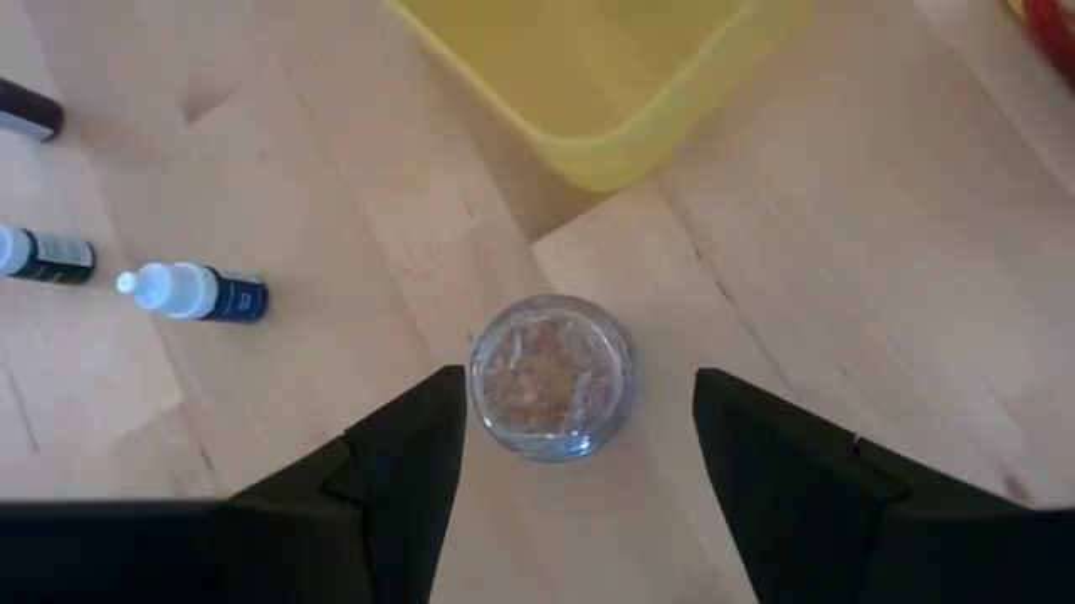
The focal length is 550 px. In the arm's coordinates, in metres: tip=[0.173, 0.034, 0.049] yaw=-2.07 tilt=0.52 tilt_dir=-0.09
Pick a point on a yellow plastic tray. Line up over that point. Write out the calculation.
Yellow plastic tray: at (602, 74)
Spot straight below the gripper: (615, 380)
Offset right in the image ≈ -0.004 m
Offset up in the image ≈ 0.103 m
Image right, in the arm's axes = (cos(yaw), sin(yaw)) = (cos(-2.07), sin(-2.07)) = (-0.479, -0.878)
Image up, in the arm's axes = (-sin(yaw), cos(yaw)) = (0.878, -0.479)
Move = offset right × image right + offset up × image up = -0.004 × (-0.479, -0.878) + 0.103 × (0.878, -0.479) = (0.092, -0.046) m
Target = tip + move = (0.173, 0.034) + (0.092, -0.046) = (0.265, -0.012) m
Length of the move = √(0.092² + (-0.046)²) = 0.103 m
Lined up before moving (within 0.02 m)? 0.103 ≥ 0.02, so no
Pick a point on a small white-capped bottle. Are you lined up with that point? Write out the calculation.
Small white-capped bottle: at (192, 292)
Spot straight below the gripper: (615, 380)
Offset right in the image ≈ -0.127 m
Offset up in the image ≈ 0.026 m
Image right, in the arm's axes = (cos(yaw), sin(yaw)) = (cos(-2.07), sin(-2.07)) = (-0.479, -0.878)
Image up, in the arm's axes = (-sin(yaw), cos(yaw)) = (0.878, -0.479)
Move = offset right × image right + offset up × image up = -0.127 × (-0.479, -0.878) + 0.026 × (0.878, -0.479) = (0.084, 0.099) m
Target = tip + move = (0.173, 0.034) + (0.084, 0.099) = (0.257, 0.133) m
Length of the move = √(0.084² + 0.099²) = 0.130 m
Lined up (within 0.02 m)? 0.130 ≥ 0.02, so no
